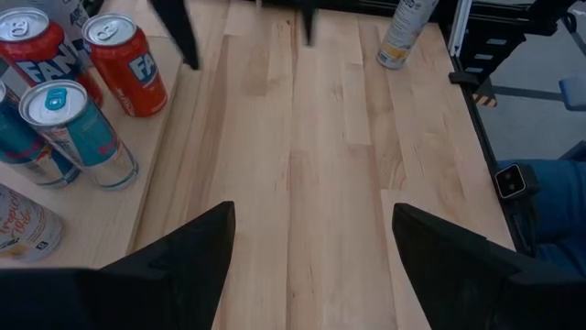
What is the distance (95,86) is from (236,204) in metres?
0.249

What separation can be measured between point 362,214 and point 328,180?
71 mm

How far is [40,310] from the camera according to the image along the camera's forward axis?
3.6cm

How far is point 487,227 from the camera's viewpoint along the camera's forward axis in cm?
44.6

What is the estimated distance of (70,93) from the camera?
0.268 metres

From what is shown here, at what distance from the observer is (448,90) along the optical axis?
1.912 feet

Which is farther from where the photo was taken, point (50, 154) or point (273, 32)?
point (273, 32)

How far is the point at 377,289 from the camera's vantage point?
383mm

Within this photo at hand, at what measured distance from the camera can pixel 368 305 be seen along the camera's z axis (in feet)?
1.221

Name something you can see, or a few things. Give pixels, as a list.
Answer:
- clear bottle (404, 33)

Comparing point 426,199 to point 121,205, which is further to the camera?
point 426,199

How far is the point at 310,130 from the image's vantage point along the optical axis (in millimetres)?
495

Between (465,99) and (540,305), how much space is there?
619 mm

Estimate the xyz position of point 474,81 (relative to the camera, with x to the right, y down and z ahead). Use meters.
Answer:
(0.363, -0.175, 0.593)

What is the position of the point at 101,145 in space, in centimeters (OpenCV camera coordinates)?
(-19.8, -2.3, 30.1)

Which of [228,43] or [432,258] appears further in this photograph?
[228,43]

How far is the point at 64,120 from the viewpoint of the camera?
256 millimetres

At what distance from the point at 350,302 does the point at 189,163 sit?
294 millimetres
